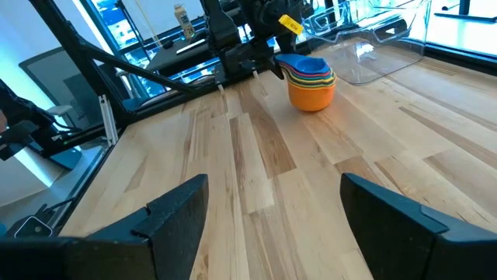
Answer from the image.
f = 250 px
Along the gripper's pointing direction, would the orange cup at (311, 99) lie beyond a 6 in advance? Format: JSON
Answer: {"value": true}
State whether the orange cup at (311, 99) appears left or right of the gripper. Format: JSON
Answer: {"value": "right"}
